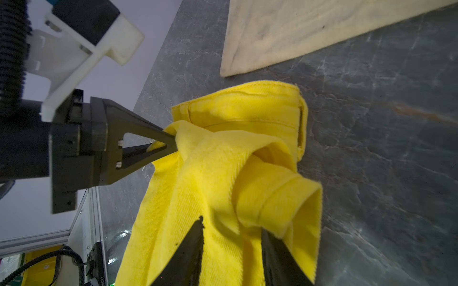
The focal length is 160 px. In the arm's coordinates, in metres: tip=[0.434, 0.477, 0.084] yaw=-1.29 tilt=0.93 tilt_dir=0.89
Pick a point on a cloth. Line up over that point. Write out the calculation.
Cloth: at (229, 179)
Where the gripper would land: (273, 216)
Error right in the picture ≈ 0.008 m, ignoring height (the point only appears left of the landing spot because of the viewpoint)
Error up in the picture ≈ 0.028 m
Picture right, in the arm's axes = (cos(yaw), sin(yaw)) = (cos(-1.29), sin(-1.29)) = (0.277, -0.961)
Picture up, in the arm's axes = (-sin(yaw), cos(yaw)) = (0.961, 0.277)
Move = error right · picture right + error up · picture up = 0.008 · (0.277, -0.961) + 0.028 · (0.961, 0.277) = (0.029, 0.000) m
Goal = tip + move = (0.434, 0.477) + (0.029, 0.000) = (0.463, 0.477) m
Length of the move = √(0.029² + 0.000²) = 0.029 m
Lined up before the move (within 0.02 m)? 0.029 ≥ 0.02, so no
